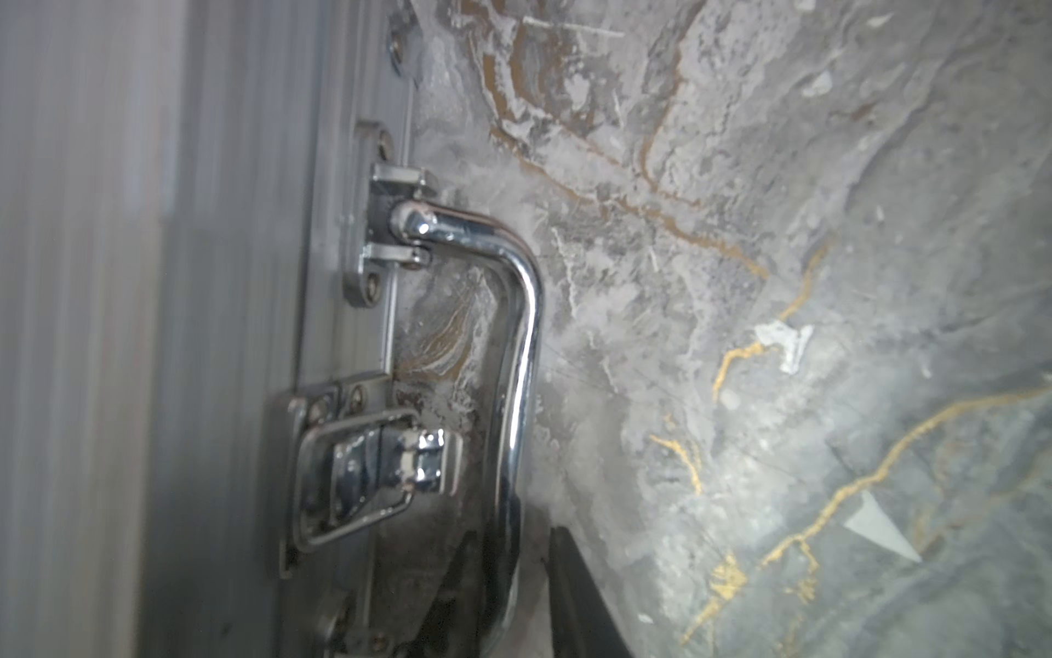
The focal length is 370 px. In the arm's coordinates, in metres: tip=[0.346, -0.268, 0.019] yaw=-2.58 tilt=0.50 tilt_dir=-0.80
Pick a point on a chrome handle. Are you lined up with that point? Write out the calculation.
Chrome handle: at (462, 234)
Going straight down, the gripper lands at: (517, 544)
Error right in the picture ≈ -0.012 m
Error up in the picture ≈ 0.074 m
Picture right, in the arm's axes = (cos(yaw), sin(yaw)) = (cos(-2.58), sin(-2.58)) = (-0.846, -0.533)
Picture up, in the arm's axes = (-sin(yaw), cos(yaw)) = (0.533, -0.846)
Move = error right * picture right + error up * picture up = -0.012 * (-0.846, -0.533) + 0.074 * (0.533, -0.846) = (0.050, -0.056) m
Goal = tip + move = (0.346, -0.268) + (0.050, -0.056) = (0.396, -0.324) m
Length of the move = sqrt(0.050^2 + (-0.056)^2) = 0.075 m
Lined up (within 0.02 m)? 0.075 >= 0.02, so no
